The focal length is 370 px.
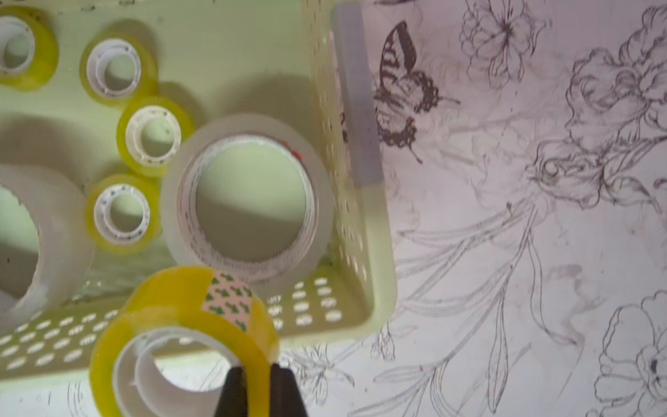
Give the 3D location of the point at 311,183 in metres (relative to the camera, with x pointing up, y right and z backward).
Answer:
(0.014, -0.014, -0.212)

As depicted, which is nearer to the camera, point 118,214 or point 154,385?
point 154,385

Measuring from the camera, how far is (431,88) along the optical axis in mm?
268

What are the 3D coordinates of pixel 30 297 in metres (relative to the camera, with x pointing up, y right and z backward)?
(-0.047, -0.170, -0.187)

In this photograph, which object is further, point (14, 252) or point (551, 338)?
point (551, 338)

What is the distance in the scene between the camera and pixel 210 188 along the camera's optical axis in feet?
0.812

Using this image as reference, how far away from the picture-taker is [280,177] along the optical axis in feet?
0.834

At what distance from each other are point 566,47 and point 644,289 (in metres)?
0.162

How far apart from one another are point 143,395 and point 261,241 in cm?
15.0

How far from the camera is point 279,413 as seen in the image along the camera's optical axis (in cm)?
8.0

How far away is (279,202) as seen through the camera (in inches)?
10.05

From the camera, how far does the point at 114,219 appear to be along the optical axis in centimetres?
23.2

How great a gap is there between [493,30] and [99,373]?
289 millimetres

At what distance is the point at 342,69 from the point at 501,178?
0.155 meters

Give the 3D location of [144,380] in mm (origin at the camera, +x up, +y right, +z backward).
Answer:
(-49, -58, -110)

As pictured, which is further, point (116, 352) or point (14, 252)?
point (14, 252)

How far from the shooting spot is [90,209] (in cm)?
21.8

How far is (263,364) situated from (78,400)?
0.238 meters

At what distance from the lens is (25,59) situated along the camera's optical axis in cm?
21.8

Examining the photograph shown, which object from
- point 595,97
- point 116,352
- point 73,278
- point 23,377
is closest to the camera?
point 116,352

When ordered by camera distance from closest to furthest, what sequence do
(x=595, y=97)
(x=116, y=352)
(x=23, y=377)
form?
(x=116, y=352), (x=23, y=377), (x=595, y=97)

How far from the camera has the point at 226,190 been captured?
249mm

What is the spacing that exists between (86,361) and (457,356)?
0.770 feet
